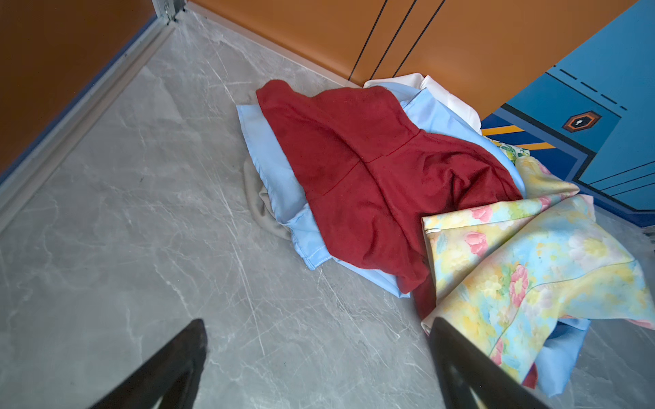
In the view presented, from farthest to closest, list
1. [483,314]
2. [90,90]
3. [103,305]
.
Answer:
[90,90], [483,314], [103,305]

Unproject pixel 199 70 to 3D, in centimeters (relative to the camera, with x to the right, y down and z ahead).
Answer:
(-18.1, -18.2, 34.4)

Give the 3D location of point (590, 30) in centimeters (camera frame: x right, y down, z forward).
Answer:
(36.9, -21.7, 31.3)

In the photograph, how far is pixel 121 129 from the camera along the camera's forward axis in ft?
0.924

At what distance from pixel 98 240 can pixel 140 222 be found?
3.9 centimetres

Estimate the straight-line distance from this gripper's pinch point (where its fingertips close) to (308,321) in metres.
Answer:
0.193

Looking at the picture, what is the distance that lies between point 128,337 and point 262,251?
0.469ft

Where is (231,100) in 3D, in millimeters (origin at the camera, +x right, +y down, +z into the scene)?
(-132, -141, 342)

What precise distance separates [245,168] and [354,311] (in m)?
0.219

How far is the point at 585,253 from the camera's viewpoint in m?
0.272

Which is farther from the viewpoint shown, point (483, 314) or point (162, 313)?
point (483, 314)

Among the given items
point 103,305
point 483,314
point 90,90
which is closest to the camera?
point 103,305

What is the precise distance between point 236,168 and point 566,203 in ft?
1.483

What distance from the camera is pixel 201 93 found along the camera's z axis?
331mm

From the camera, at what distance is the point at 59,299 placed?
0.213m

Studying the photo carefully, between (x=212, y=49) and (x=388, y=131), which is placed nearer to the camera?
(x=388, y=131)

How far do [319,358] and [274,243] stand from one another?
13.2cm

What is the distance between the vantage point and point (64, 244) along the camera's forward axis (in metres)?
0.228

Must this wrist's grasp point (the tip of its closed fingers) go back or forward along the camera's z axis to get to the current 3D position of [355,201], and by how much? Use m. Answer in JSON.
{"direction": "forward", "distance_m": 0.179}

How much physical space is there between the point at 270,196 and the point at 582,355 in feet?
1.808

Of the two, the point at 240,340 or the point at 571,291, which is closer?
the point at 240,340

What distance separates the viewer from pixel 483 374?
2.64 inches

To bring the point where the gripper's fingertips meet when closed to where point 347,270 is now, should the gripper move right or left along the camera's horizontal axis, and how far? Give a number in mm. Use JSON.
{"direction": "right", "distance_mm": 37}

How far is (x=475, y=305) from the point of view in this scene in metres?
0.265

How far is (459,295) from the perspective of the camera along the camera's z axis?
0.270m

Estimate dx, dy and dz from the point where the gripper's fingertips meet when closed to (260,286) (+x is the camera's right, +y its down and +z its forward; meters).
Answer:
(-0.069, 0.042, 0.172)

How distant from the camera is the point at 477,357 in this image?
2.81 inches
